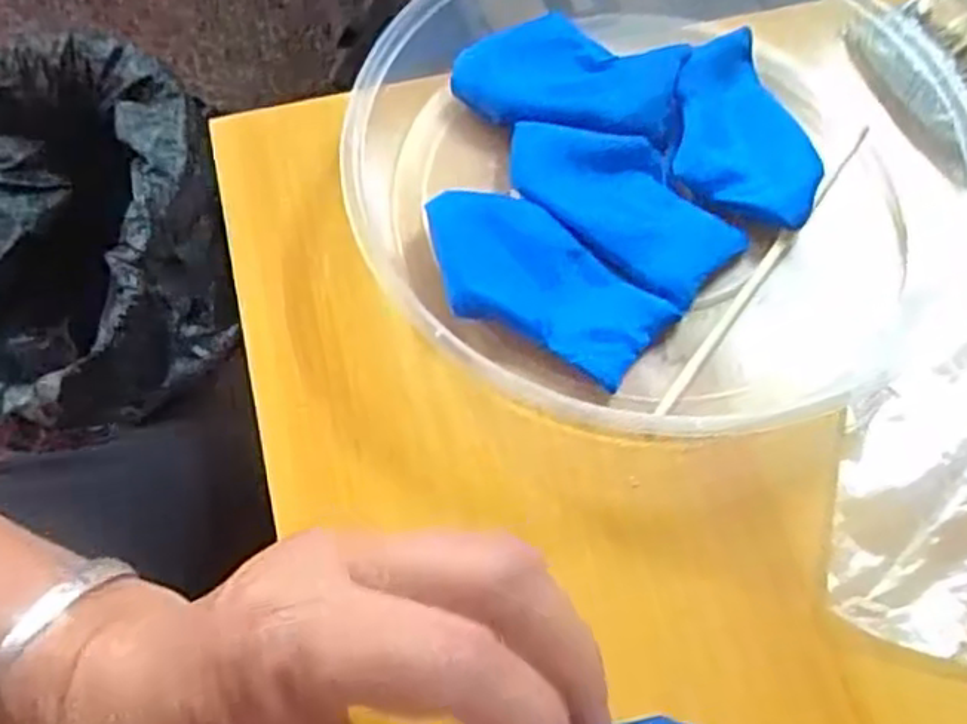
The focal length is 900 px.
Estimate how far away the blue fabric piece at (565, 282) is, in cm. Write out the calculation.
Opposite edges: (424, 205), (637, 360)
Real size ≈ 9.7 cm
Size in pixels = √((637 − 424)² + (360 − 205)²) = 263 px
Depth = focal length × real size ÷ size in pixels = 900 × 9.7 ÷ 263 = 33.2 cm
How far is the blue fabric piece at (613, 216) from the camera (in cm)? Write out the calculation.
Opposite edges: (523, 121), (715, 274)
Real size ≈ 9.7 cm
Size in pixels = √((715 − 523)² + (274 − 121)²) = 246 px
Depth = focal length × real size ÷ size in pixels = 900 × 9.7 ÷ 246 = 35.5 cm
